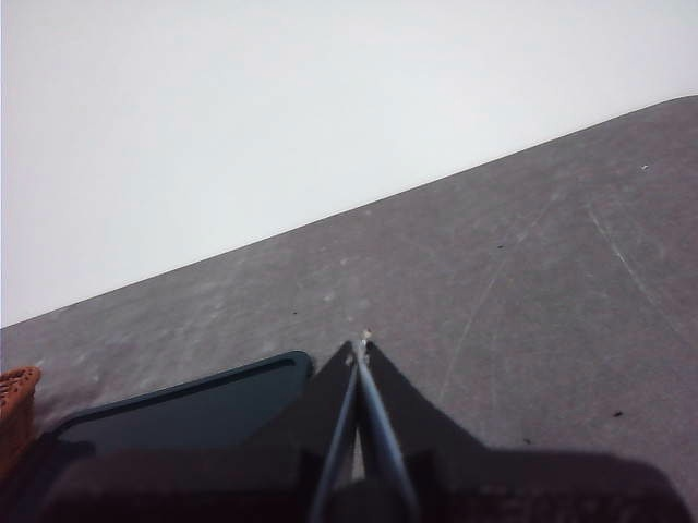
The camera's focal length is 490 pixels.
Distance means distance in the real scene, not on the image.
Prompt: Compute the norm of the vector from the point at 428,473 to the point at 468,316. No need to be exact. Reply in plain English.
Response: Between the point at 428,473 and the point at 468,316, the distance is 15 inches.

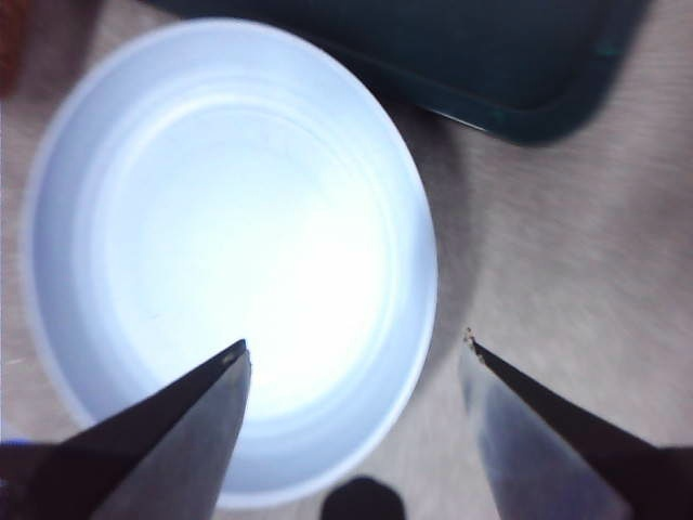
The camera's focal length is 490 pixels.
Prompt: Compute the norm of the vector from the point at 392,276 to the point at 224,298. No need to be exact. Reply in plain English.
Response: Between the point at 392,276 and the point at 224,298, the distance is 3 inches.

